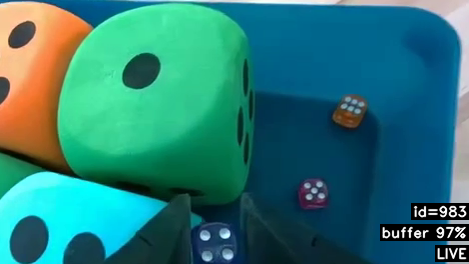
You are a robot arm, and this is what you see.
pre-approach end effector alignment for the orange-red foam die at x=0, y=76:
10.0 cm to the left and 3.5 cm up
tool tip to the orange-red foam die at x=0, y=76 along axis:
6.0 cm
